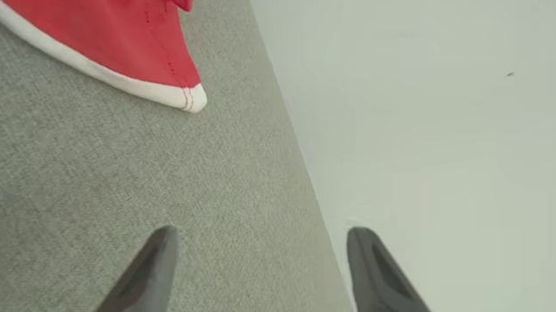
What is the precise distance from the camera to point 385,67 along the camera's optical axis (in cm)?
55.8

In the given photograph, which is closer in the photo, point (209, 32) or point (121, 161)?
point (121, 161)

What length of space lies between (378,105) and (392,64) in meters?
0.056

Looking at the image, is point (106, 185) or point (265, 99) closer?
point (106, 185)

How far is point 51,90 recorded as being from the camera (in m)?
0.141

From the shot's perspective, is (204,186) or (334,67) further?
(334,67)

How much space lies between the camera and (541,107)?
0.549 meters

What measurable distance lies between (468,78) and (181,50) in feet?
1.455

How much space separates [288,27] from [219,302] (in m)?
0.424

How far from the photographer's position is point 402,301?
8.0 cm

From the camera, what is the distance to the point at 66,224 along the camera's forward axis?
13.6 centimetres

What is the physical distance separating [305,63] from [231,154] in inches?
13.82

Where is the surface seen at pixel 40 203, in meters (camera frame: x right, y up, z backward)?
(-0.075, -0.015, -0.129)

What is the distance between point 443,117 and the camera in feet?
1.882

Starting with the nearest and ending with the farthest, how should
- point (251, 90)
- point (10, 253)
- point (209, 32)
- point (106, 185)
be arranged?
1. point (10, 253)
2. point (106, 185)
3. point (209, 32)
4. point (251, 90)

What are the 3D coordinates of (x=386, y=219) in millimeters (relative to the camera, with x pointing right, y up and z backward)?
(163, -97, -656)

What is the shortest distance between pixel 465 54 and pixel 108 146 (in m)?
0.489

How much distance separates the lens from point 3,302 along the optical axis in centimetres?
11.3

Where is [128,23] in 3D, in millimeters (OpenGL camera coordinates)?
(-56, 50, -162)

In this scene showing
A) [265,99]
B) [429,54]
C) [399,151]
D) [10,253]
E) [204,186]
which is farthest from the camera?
[399,151]

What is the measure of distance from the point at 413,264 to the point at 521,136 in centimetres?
24.8

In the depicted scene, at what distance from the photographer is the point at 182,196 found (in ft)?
0.636
